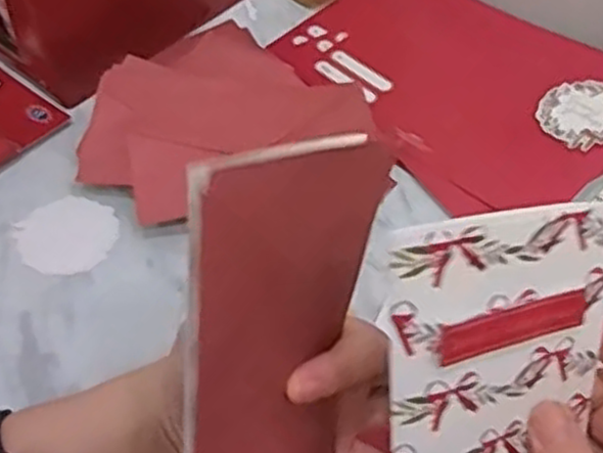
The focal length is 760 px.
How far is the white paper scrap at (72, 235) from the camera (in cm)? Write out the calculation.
Edge pixels: (10, 233), (119, 233)
True size ~ 7.8 cm
Size in the image = 119 - 10 = 109 px
Distance from the camera = focal length * true size / size in the image = 760 * 7.8 / 109 = 54.4 cm
